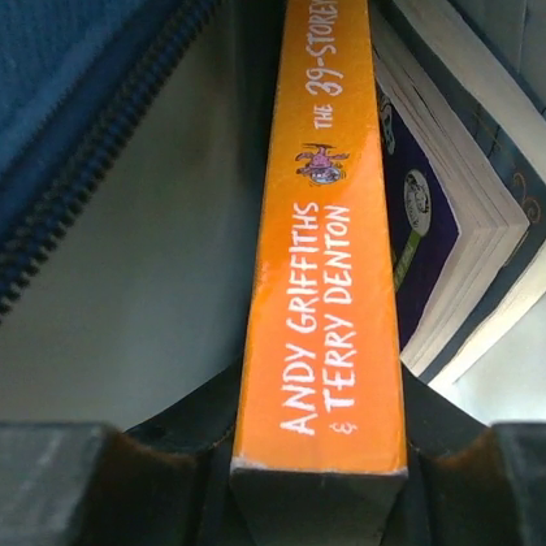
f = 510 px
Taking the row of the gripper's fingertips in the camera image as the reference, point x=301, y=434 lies below it.
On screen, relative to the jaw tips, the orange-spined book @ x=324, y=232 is higher.
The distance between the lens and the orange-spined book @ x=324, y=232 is 0.092 m.
